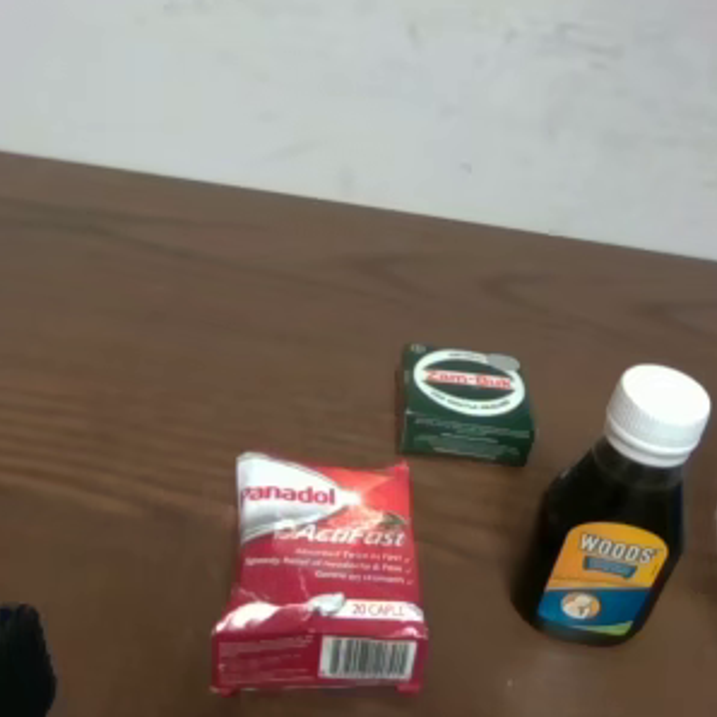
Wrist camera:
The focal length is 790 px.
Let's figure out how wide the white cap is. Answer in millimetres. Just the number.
28
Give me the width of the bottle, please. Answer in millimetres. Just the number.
44
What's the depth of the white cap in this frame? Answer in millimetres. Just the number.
239
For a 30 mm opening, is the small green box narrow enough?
nope
